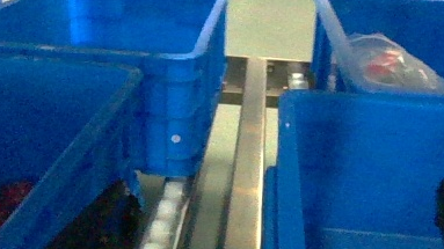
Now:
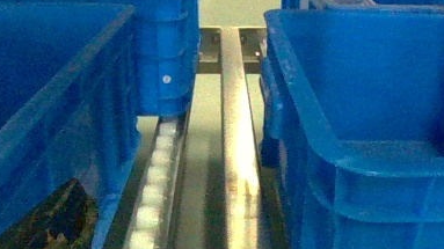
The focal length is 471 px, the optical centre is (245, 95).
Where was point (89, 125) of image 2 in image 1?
hidden
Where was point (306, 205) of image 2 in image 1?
out of view
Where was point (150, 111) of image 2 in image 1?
[156, 170]
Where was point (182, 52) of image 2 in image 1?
[194, 112]
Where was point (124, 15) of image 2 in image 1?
[127, 88]
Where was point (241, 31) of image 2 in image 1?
[270, 63]
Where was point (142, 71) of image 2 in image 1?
[150, 129]
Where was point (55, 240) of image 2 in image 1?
on the gripper
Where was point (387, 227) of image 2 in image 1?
out of view
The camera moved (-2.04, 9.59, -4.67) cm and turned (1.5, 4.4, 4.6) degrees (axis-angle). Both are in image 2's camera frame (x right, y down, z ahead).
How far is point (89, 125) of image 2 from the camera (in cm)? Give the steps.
Same point in image 1: hidden, so can't triangulate
Depth ≈ 36.9 cm
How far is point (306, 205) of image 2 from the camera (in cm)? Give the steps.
Same point in image 1: out of view, so can't triangulate
Depth ≈ 25.2 cm
